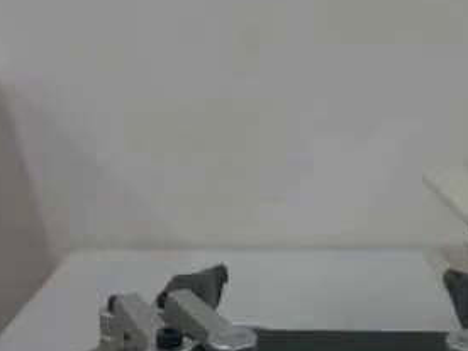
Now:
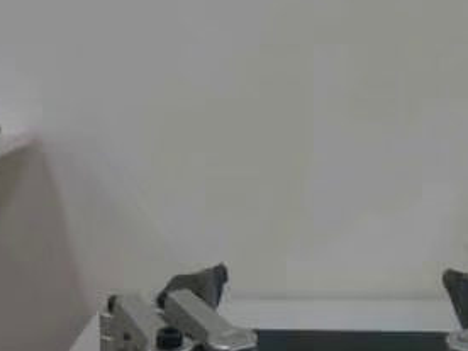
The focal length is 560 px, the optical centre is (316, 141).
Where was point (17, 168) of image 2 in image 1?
out of view
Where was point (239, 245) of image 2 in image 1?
[206, 194]
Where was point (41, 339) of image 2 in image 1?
[5, 290]
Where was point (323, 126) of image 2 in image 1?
[289, 74]
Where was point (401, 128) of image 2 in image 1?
[368, 76]
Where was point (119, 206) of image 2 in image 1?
[82, 154]
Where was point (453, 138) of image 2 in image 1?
[421, 87]
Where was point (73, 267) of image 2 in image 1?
[37, 217]
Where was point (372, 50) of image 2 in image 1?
out of view
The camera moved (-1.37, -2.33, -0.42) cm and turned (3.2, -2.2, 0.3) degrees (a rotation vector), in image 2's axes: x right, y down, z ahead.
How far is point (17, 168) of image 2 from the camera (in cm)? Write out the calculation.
Match in image 1: out of view, so can't triangulate
Depth ≈ 65.7 cm
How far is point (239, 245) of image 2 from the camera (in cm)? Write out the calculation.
Match in image 1: (206, 194)
Lens distortion: small
Without the rotation = (206, 194) rotated by (-3.2, 2.2, -0.3) degrees = (228, 226)
Shift in y = 226 - 245 = -19 px
Pixels from centre = 226 - 141 = 85 px
Depth = (focal length · move down - pixels from centre · move ahead) / shift = (560 · (-2.33) - 85 · (-0.42)) / (-19) = (-1304.8 - (-35.7)) / (-19) = -1269.1 / (-19) = 66.8 cm
